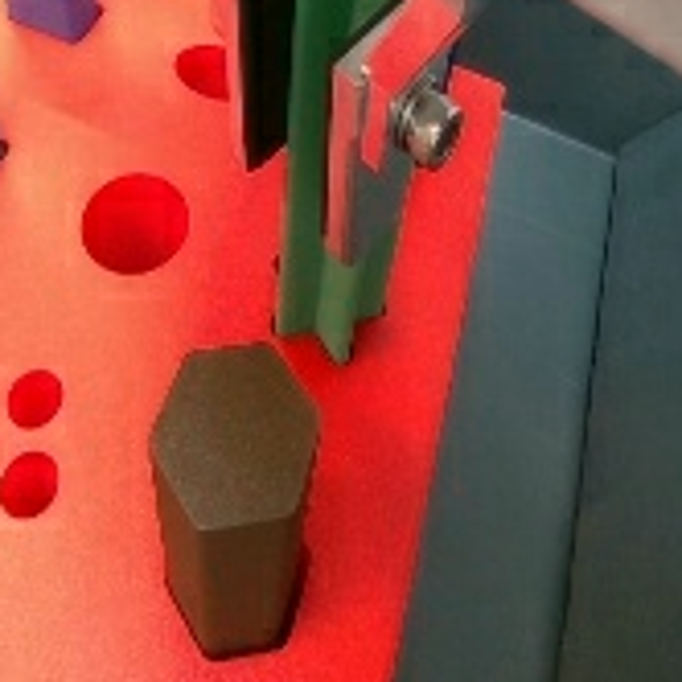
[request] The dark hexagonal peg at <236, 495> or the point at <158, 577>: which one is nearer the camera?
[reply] the dark hexagonal peg at <236, 495>
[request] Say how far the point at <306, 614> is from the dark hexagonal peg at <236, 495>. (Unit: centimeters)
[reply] around 5.5 cm
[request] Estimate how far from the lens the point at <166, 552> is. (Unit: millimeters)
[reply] around 136 mm
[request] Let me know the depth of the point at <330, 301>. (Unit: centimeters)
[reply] around 19.1 cm
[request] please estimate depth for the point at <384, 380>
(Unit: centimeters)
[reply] around 19.3 cm
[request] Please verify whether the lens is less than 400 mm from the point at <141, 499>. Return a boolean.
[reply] true
